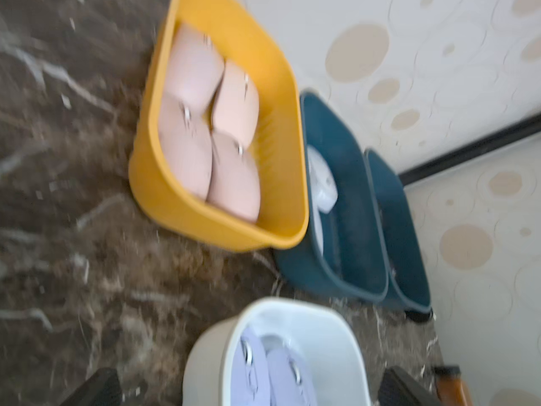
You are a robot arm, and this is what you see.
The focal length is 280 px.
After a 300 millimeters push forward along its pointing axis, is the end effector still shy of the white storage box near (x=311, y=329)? no
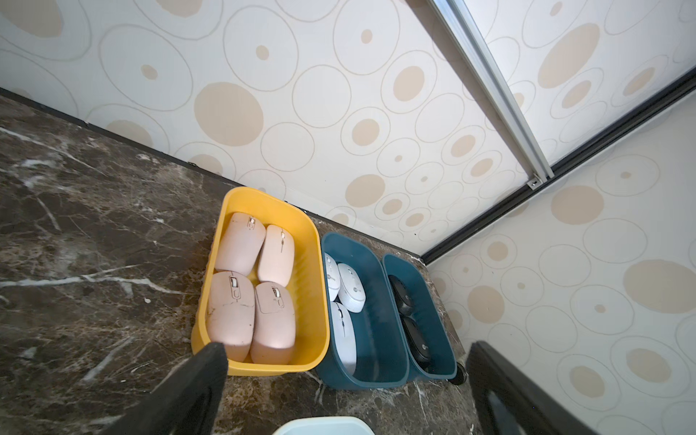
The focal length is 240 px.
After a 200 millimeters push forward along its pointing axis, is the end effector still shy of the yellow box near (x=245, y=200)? yes
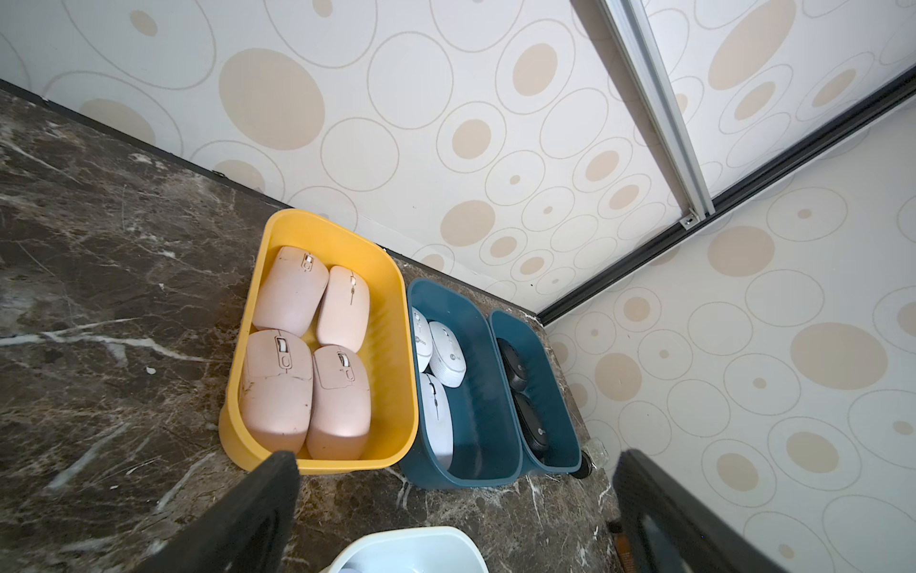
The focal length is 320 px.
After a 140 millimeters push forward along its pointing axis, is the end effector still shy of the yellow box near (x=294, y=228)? yes
